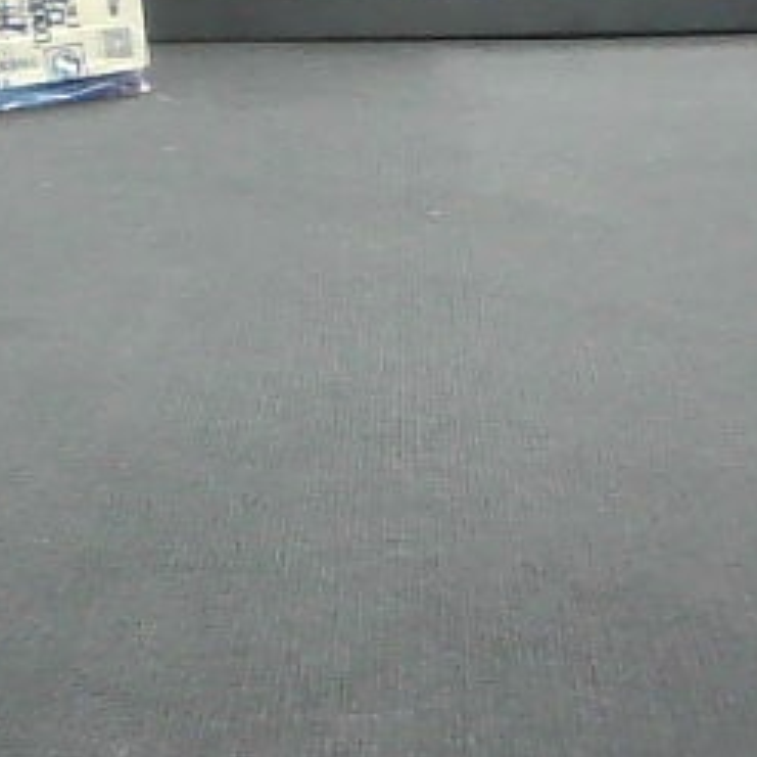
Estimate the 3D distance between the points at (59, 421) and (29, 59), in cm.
45.9
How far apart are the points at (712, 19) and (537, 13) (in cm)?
11.8
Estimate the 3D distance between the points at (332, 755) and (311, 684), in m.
0.03
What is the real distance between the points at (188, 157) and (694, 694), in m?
0.51
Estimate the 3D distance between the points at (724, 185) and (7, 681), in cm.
46.3
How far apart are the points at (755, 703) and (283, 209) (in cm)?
40.7
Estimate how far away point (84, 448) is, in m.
0.44
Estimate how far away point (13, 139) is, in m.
0.80
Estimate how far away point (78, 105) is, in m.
0.87
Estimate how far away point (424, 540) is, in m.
0.39
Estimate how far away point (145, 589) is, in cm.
37.2
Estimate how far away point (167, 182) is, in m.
0.72
